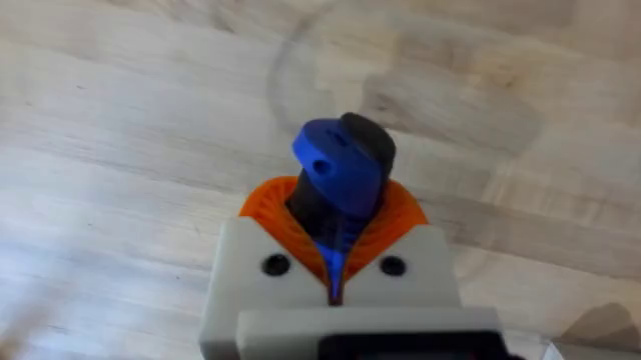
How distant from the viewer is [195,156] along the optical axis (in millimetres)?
335

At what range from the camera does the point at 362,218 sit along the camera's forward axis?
167 millimetres

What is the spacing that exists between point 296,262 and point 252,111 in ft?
0.687

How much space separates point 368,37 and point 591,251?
11.90 inches

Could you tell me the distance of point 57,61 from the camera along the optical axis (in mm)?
309

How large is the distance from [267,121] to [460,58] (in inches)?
6.73

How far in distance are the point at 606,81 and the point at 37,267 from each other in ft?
1.834

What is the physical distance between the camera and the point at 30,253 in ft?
1.202

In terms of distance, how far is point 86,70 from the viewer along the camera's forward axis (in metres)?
0.311

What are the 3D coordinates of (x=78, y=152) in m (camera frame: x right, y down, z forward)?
(-0.224, -0.020, 0.334)

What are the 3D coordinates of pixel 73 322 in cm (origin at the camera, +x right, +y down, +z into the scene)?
(-26.7, 15.8, 39.0)

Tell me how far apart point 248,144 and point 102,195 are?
0.493 feet

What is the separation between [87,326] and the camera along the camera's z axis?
0.392m

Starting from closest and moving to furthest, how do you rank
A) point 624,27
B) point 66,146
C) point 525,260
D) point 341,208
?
point 341,208, point 624,27, point 66,146, point 525,260

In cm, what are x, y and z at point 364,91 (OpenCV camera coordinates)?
(3.4, -7.1, 31.5)

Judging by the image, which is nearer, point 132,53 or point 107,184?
point 132,53

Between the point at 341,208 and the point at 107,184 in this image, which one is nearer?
the point at 341,208

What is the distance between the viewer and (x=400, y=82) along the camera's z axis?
312 mm

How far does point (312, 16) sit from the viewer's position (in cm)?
29.5

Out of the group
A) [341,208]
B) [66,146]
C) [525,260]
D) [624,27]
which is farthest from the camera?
[525,260]

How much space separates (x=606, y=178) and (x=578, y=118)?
0.222 feet

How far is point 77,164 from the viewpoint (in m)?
0.338

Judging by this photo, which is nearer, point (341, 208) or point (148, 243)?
point (341, 208)
